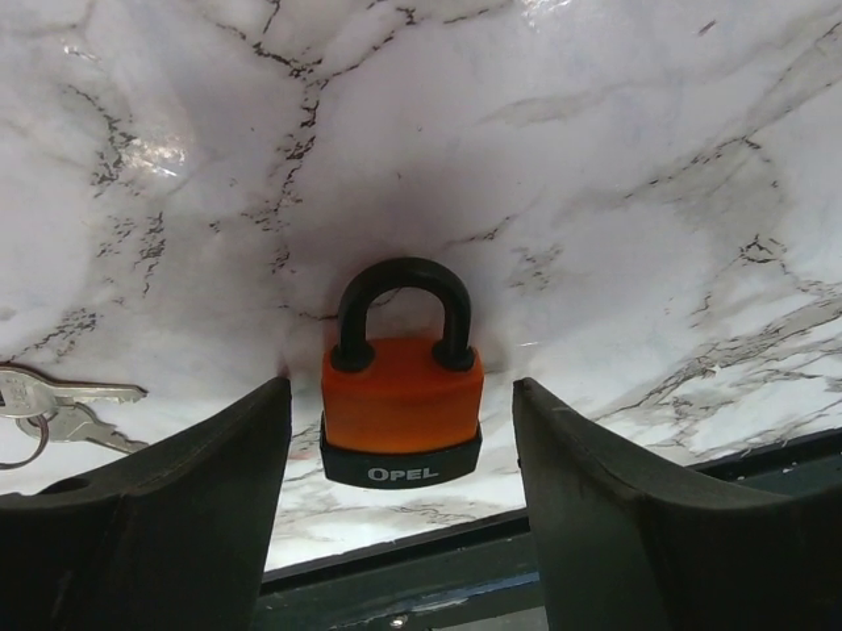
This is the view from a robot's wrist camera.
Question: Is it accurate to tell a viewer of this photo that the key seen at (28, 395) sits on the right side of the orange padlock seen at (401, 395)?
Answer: no

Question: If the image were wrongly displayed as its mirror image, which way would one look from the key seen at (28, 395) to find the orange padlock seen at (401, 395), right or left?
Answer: left

